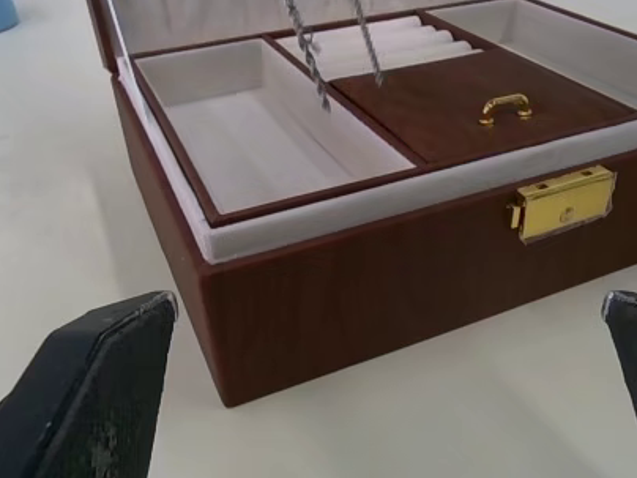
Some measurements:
camera-nearest of the point at (418,434) and the tray at (464,114): The point at (418,434)
sensor-to-point at (246,336) distance: 6.6 inches
the point at (82,410) observed depth: 2.6 inches
the point at (267,209) camera depth: 6.2 inches
which farther the point at (253,442) vs the point at (144,437): The point at (253,442)
dist the point at (120,21) to the tray at (464,114): 7.0 inches
